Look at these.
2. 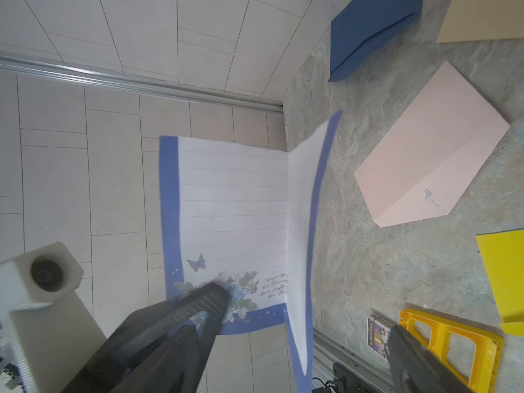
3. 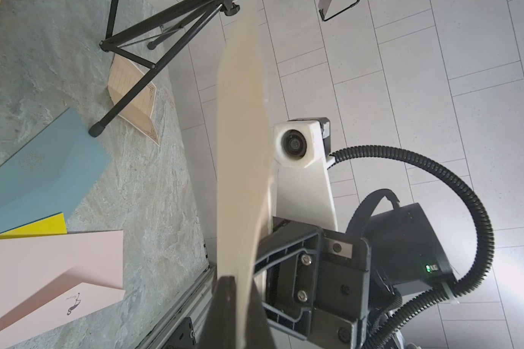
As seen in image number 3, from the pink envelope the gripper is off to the right.
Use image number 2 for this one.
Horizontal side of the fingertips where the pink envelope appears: right
